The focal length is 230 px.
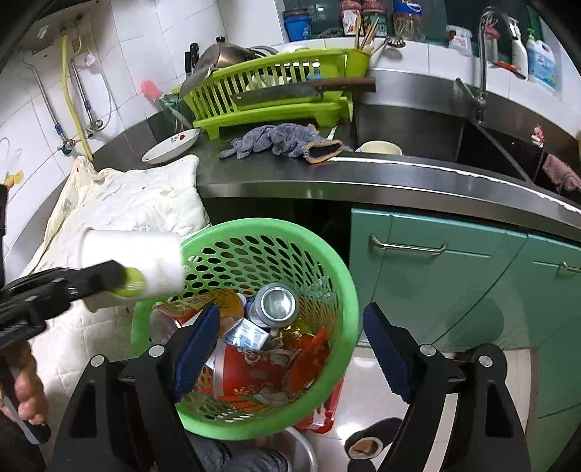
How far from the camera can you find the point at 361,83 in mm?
318

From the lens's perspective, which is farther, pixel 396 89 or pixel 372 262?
pixel 396 89

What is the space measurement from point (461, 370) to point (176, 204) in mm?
413

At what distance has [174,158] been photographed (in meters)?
0.51

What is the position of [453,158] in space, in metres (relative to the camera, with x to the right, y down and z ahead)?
(0.545, -0.269, 0.576)

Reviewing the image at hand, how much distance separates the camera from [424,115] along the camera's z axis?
0.53 meters

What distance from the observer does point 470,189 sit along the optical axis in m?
0.24

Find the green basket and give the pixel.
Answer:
[345, 302]

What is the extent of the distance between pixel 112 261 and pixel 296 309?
0.25 m

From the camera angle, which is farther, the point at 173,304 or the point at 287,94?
the point at 287,94

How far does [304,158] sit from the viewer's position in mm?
351

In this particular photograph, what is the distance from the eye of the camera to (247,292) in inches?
15.43

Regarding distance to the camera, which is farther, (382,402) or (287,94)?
(382,402)

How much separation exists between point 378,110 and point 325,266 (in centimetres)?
58.3

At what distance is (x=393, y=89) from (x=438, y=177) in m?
0.46

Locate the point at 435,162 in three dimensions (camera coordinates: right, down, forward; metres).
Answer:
(0.232, -0.122, 0.293)

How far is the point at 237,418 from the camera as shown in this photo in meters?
0.16

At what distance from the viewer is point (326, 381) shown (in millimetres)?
155
